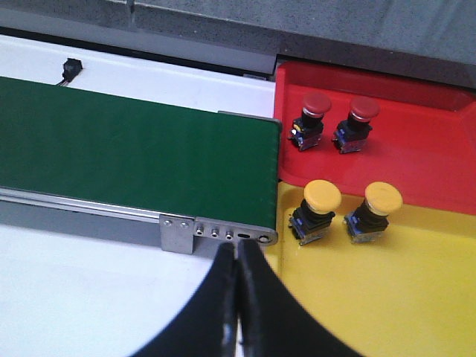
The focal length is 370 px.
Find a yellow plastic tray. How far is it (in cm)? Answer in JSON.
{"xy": [396, 295], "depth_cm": 38.3}
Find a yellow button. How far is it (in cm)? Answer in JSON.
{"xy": [323, 197], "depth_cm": 36.1}
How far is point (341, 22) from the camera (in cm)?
55.9
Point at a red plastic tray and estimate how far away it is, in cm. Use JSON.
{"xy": [419, 149], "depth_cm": 53.1}
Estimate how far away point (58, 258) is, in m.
0.38
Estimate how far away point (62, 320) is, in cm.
33.8
